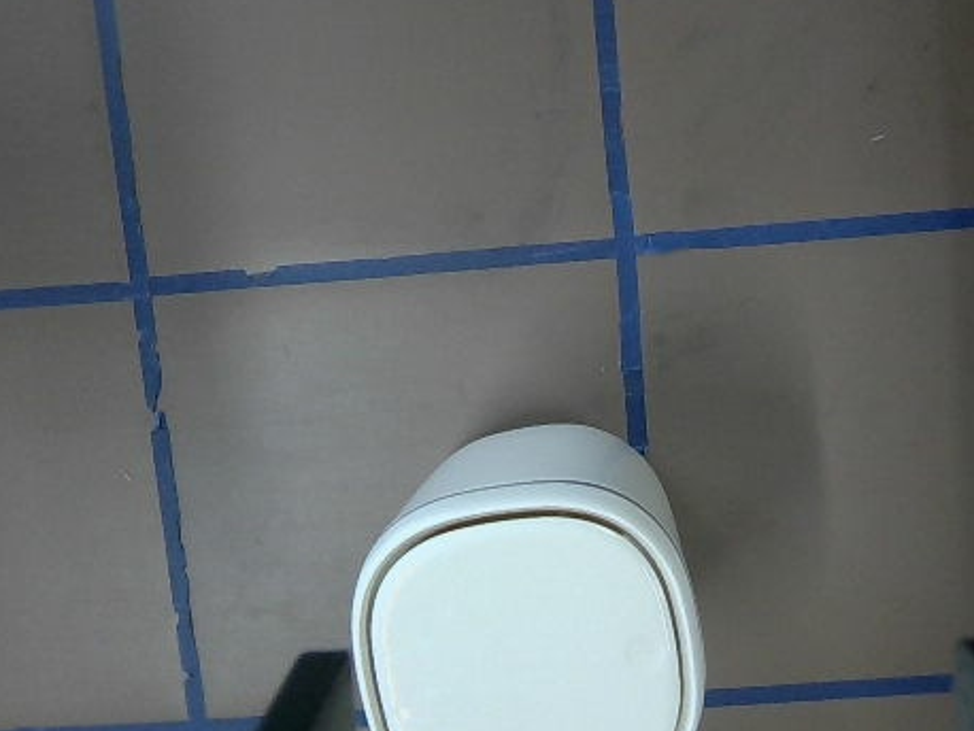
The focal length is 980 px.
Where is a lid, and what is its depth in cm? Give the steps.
Pixel: (524, 644)
Endpoints: (374, 671), (678, 655)
Size in pixels = sqrt((678 - 374)^2 + (671 - 655)^2) = 304 px
Actual size: about 11.3 cm
Distance = focal length * actual size / size in pixels = 980 * 11.3 / 304 = 36.4 cm
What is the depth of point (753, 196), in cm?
47.4
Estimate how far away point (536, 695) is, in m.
0.36
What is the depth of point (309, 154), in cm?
47.9
